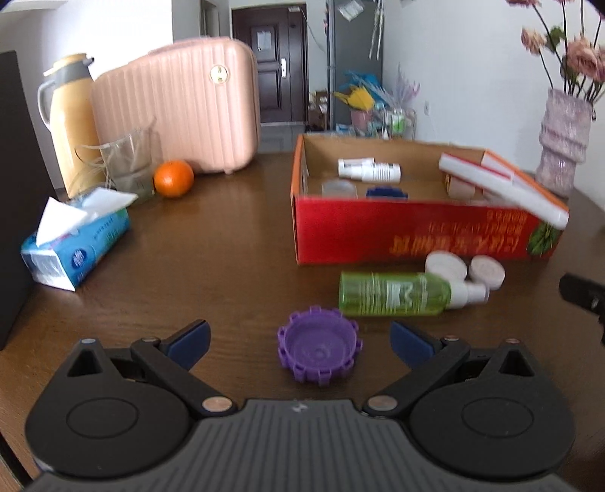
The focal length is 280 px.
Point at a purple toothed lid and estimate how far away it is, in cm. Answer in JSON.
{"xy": [318, 350], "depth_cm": 18.1}
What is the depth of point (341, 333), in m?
0.18
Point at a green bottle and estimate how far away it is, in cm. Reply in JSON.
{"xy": [393, 293], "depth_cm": 19.7}
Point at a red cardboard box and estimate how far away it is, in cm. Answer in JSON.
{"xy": [415, 231], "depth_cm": 23.9}
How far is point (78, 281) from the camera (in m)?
0.24
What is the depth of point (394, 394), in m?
0.06
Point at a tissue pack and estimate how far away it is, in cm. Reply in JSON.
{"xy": [76, 241], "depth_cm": 23.9}
